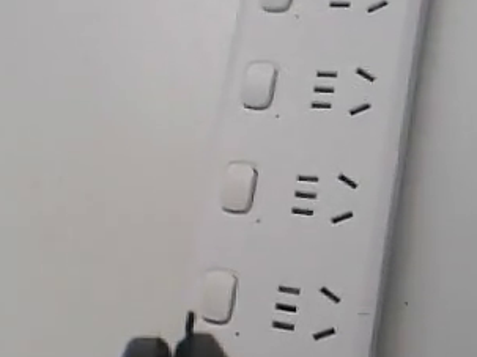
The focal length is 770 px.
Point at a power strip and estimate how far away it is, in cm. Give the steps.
Pixel: (314, 118)
Edge pixels: (219, 119), (403, 147)
Size in pixels = sqrt((403 - 219)**2 + (147 - 119)**2) = 186 px
Real size ~ 7.0 cm
Depth = focal length * real size / size in pixels = 770 * 7.0 / 186 = 29.0 cm
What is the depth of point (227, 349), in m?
0.275
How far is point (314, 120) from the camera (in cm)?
29.3
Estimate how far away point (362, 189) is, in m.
0.279
